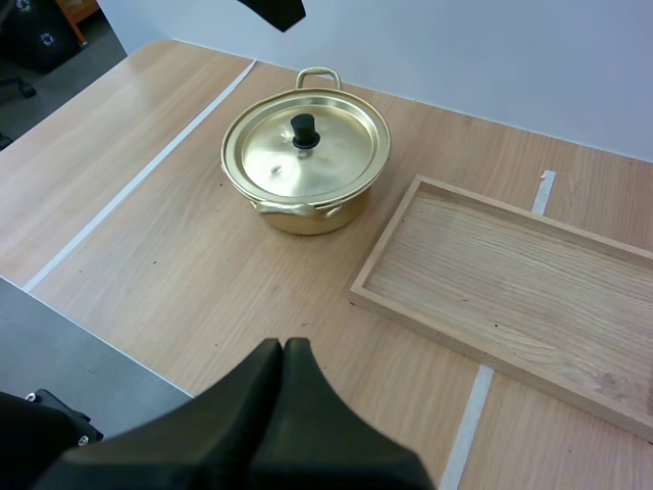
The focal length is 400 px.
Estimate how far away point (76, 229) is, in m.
0.455
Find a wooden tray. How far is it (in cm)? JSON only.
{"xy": [545, 300], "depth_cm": 35.3}
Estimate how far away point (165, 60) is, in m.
0.641
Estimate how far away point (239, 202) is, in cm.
45.7
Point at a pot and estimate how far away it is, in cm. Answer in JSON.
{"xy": [304, 153], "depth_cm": 38.3}
